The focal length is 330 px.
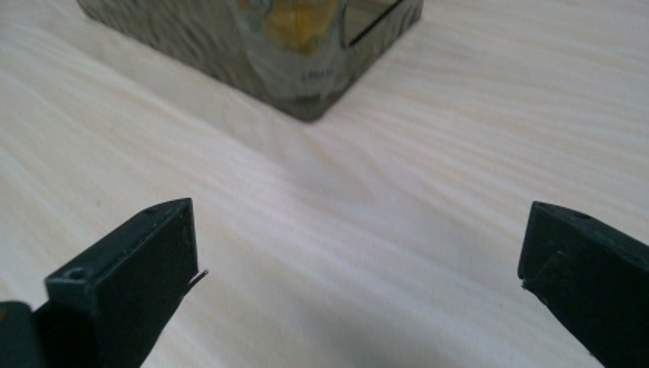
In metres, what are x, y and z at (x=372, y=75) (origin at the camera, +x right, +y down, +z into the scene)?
(0.033, -0.073, 0.225)

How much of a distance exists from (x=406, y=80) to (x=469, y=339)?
158mm

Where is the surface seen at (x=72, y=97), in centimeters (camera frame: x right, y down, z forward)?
(-17.7, -6.1, 23.3)

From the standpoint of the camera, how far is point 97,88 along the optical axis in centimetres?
23.7

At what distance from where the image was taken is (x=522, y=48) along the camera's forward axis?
23.3cm

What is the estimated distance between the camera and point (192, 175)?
0.186 m

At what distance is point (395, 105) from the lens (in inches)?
8.17

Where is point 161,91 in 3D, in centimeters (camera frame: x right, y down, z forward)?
(-11.3, -6.4, 23.0)

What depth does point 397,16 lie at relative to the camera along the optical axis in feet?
0.751

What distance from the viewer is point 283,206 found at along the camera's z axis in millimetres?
171

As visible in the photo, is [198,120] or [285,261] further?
[198,120]

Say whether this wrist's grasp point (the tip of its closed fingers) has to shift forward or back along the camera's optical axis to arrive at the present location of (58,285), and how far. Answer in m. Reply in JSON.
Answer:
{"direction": "back", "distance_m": 0.058}

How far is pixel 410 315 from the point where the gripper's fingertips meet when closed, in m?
0.060

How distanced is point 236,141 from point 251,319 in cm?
10.3

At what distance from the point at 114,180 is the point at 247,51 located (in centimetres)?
10.5

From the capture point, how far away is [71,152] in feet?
0.662

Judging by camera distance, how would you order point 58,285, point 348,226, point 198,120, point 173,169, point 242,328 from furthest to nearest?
point 198,120 > point 173,169 > point 348,226 > point 242,328 > point 58,285

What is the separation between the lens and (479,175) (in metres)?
0.174

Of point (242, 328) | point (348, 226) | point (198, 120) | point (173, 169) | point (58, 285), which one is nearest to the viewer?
point (58, 285)

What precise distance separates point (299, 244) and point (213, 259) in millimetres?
41

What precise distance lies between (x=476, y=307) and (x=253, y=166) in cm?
12.9

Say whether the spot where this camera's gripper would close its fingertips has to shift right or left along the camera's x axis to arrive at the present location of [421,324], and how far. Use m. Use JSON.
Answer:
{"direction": "right", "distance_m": 0.031}

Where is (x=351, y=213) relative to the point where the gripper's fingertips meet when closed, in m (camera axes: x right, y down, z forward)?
(0.005, 0.008, 0.053)

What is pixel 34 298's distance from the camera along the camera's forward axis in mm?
150

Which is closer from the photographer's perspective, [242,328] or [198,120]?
[242,328]

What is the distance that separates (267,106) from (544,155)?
0.163 metres

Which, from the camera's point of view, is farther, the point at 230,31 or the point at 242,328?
the point at 230,31
